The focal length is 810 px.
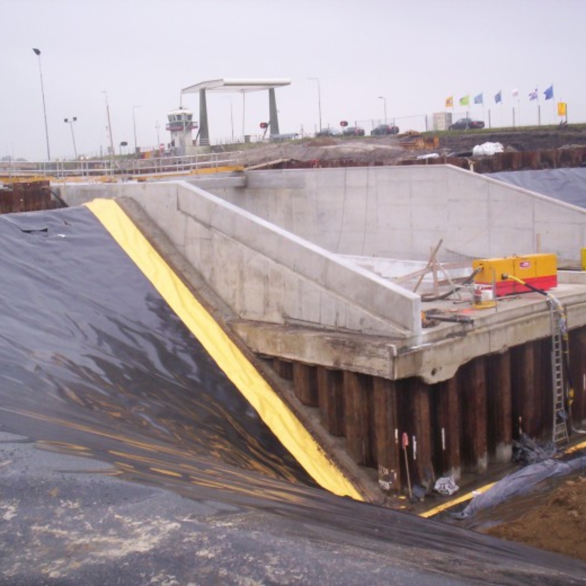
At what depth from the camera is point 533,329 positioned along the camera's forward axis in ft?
43.1

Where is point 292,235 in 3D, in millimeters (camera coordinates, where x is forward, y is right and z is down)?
(13172, -9, -945)

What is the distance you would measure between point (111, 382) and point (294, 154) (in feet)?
111

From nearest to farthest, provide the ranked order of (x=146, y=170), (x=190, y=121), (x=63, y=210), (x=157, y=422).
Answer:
1. (x=157, y=422)
2. (x=63, y=210)
3. (x=146, y=170)
4. (x=190, y=121)

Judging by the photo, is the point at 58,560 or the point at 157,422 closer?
the point at 58,560

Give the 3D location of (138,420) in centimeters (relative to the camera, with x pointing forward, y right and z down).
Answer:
(1003, -193, 158)

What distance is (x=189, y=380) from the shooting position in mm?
12086

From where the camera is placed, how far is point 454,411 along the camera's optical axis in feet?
39.3

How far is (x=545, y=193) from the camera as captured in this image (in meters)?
23.7

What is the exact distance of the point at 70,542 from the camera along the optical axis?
14.6 ft

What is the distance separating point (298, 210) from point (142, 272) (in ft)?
26.6

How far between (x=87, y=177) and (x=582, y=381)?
21.9 m

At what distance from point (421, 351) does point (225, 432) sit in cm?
292

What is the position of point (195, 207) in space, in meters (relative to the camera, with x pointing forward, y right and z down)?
(14.88, -1.80, -1.58)

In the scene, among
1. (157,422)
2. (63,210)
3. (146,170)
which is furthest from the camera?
(146,170)

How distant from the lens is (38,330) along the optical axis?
39.5ft

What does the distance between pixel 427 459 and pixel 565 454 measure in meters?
2.86

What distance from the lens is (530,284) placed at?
47.3ft

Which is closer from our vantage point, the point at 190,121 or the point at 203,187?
the point at 203,187

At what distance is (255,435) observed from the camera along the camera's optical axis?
11453mm

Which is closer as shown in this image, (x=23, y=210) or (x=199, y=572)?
(x=199, y=572)

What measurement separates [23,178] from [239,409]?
2242cm

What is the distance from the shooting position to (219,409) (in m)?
11.6
